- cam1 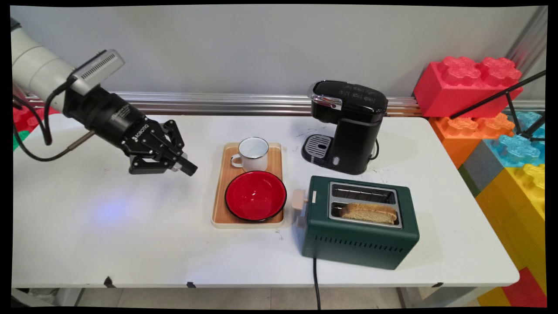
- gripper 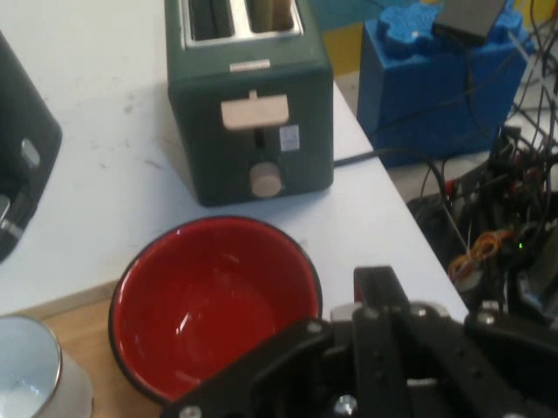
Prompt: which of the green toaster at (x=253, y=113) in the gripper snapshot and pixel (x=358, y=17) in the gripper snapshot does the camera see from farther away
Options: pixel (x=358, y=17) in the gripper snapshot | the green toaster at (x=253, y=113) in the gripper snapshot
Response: pixel (x=358, y=17) in the gripper snapshot

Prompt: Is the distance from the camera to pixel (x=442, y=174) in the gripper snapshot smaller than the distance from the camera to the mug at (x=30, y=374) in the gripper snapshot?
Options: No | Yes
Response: No

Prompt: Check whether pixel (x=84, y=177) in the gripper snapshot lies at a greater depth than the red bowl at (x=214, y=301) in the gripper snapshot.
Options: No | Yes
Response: Yes

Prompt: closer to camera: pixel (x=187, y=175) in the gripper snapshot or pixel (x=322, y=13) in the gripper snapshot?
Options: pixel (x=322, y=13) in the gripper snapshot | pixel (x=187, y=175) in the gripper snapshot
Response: pixel (x=187, y=175) in the gripper snapshot

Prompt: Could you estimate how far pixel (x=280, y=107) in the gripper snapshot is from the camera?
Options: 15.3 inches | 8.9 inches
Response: 15.3 inches

